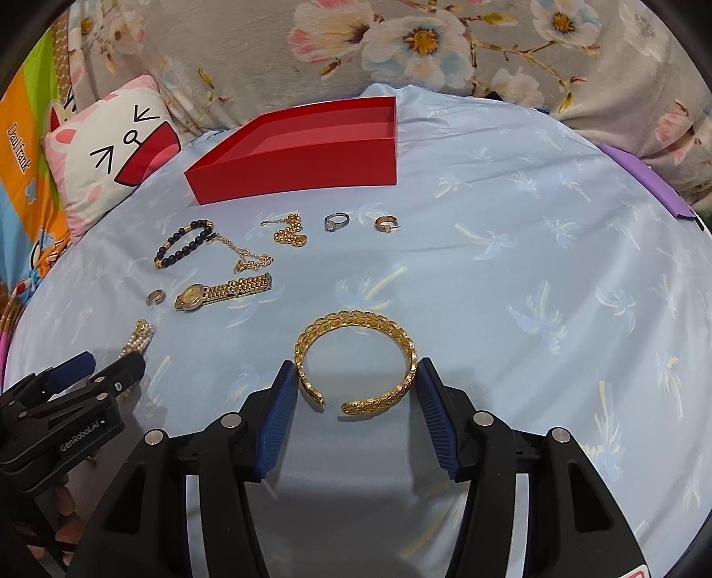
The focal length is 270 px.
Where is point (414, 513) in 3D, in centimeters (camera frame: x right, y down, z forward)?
(2.3, 8.7, 8.5)

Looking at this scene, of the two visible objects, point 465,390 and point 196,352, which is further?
point 196,352

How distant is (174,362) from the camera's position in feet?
0.48

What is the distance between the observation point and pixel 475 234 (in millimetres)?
190

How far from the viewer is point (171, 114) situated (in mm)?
489

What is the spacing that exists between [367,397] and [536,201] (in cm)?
23.8

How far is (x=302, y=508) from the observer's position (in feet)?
0.30

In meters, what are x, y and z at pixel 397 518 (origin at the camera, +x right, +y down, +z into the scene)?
(0.016, 0.089, 0.084)

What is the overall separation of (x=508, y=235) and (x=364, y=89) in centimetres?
49.5

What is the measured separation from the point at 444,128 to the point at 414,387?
0.39 m

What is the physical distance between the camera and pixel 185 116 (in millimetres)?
500

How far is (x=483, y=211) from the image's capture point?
0.21 metres

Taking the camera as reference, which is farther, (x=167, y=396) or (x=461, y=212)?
(x=461, y=212)

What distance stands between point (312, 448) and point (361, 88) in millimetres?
626

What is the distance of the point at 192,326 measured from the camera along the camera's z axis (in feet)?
0.54

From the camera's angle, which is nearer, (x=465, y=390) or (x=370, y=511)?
(x=370, y=511)

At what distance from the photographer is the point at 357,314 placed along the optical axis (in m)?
0.15
